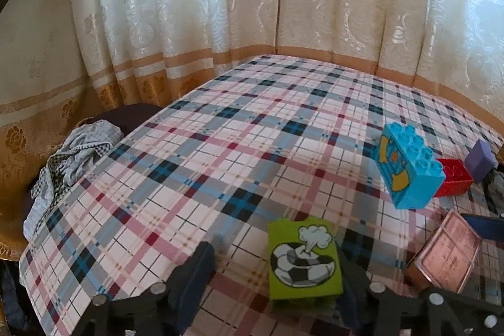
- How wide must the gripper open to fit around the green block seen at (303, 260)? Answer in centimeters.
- 3.1 centimeters
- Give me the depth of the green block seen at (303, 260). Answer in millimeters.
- 89 millimeters
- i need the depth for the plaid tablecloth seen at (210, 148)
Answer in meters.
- 0.191 meters
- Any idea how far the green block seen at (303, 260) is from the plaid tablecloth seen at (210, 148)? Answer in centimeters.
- 14.1 centimeters
